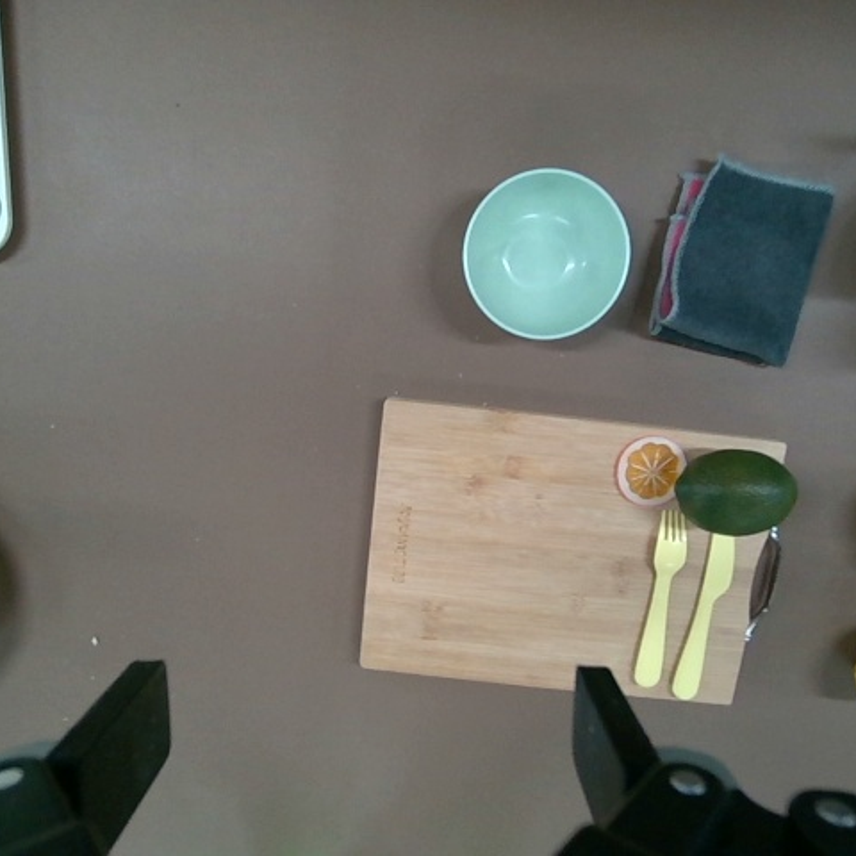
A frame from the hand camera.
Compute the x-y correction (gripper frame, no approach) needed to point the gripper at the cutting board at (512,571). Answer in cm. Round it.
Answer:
9 cm right, then 10 cm down.
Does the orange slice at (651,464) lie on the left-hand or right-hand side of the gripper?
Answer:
Right.
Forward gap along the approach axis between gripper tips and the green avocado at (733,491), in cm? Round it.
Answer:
About 34 cm.
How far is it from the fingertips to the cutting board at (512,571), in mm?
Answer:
About 426 mm.
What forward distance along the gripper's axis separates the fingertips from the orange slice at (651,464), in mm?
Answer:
About 390 mm.
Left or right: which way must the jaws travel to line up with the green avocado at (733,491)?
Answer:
Right.
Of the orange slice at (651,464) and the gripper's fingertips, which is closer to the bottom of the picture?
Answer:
The gripper's fingertips.
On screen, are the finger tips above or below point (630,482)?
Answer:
Below.
